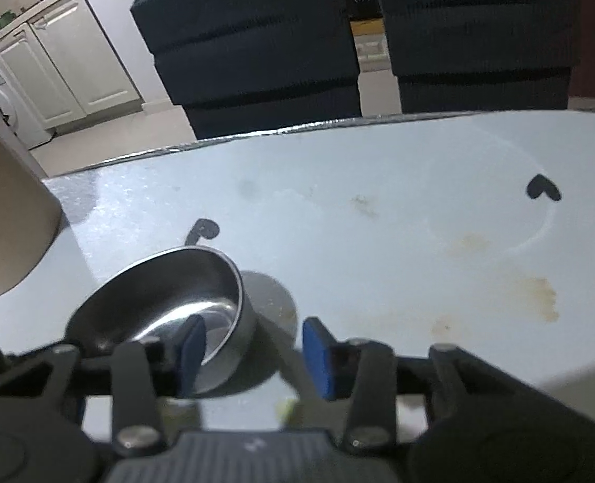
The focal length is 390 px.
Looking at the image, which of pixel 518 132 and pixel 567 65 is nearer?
pixel 518 132

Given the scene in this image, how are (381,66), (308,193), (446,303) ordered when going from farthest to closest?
(381,66) → (308,193) → (446,303)

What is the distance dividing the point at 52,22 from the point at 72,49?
0.23 m

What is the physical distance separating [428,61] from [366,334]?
1.828ft

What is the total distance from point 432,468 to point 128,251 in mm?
308

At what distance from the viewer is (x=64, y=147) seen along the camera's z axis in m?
2.23

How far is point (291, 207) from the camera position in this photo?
294mm

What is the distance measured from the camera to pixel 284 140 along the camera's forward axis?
1.141ft

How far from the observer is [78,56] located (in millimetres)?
1859

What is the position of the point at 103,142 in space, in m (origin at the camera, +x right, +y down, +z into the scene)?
(-1.151, -0.597, 2.066)

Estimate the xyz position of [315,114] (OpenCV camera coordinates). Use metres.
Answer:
(0.037, -0.248, 0.737)

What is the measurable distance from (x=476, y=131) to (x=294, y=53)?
0.44 meters

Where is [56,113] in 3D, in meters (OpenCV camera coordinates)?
(-1.656, -0.901, 2.231)

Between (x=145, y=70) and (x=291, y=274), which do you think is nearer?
(x=291, y=274)

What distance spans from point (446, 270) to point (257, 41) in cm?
56.3

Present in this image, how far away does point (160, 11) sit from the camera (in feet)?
1.93

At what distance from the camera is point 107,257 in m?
0.31

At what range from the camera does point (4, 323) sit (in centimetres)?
29.3

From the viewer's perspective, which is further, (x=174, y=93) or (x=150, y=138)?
(x=150, y=138)

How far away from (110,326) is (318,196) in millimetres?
174

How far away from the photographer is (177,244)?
299mm

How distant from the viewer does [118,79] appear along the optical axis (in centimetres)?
198.8

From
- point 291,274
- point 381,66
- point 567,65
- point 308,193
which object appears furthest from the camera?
point 381,66
